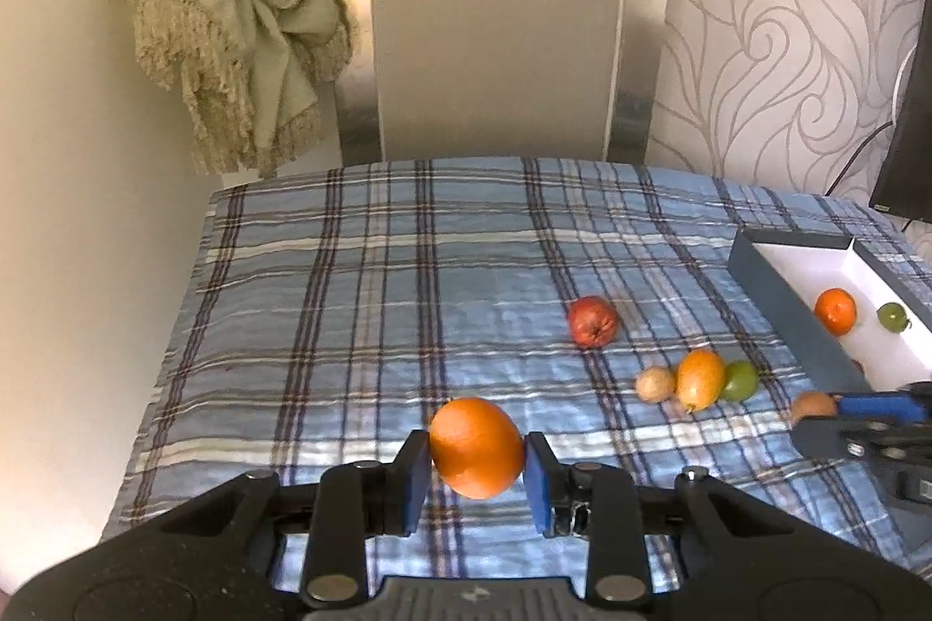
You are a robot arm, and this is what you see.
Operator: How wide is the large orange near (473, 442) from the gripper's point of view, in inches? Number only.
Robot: 1.0
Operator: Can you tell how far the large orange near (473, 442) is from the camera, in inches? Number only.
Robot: 5.4
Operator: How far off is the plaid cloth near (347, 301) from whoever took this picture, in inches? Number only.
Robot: 13.9
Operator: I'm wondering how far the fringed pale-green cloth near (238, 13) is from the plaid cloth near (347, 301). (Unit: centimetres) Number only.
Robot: 28.2
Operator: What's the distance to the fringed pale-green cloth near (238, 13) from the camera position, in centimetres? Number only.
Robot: 32.2
